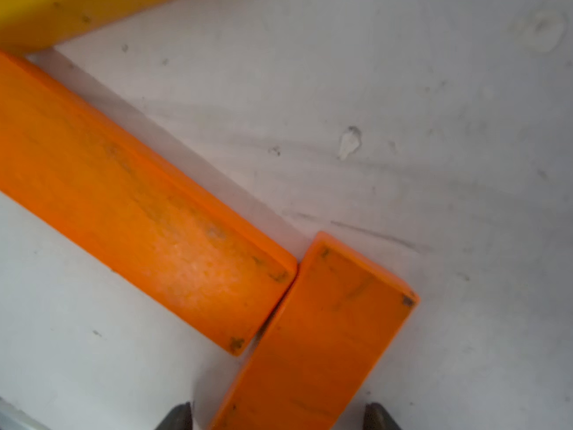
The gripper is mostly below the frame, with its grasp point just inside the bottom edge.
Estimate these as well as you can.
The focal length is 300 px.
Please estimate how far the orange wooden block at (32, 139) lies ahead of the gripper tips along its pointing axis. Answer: 12mm
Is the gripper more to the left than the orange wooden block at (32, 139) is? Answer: no
